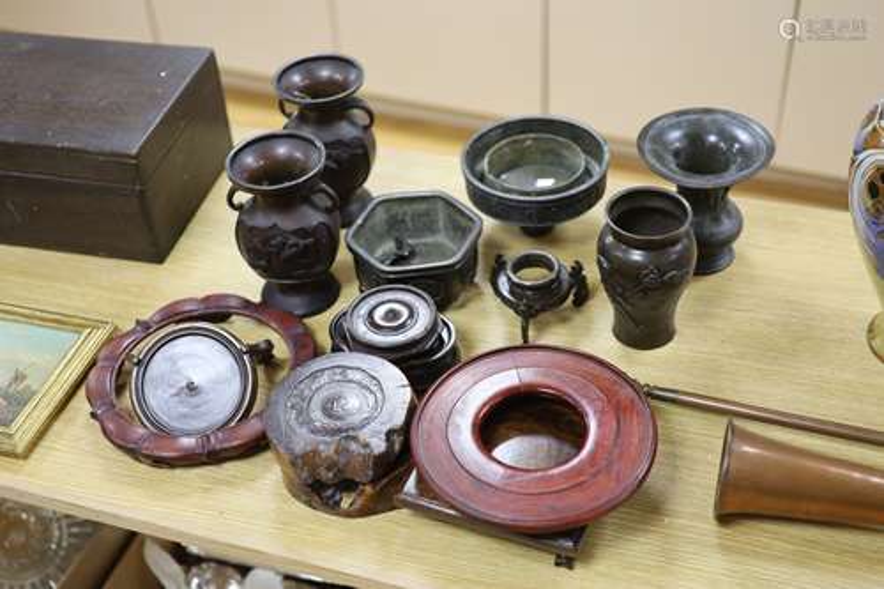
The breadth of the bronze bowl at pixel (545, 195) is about 0.5 feet.
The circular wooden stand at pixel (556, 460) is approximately 0.7 feet in width.
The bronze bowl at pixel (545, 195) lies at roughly 5.6 feet from the camera.
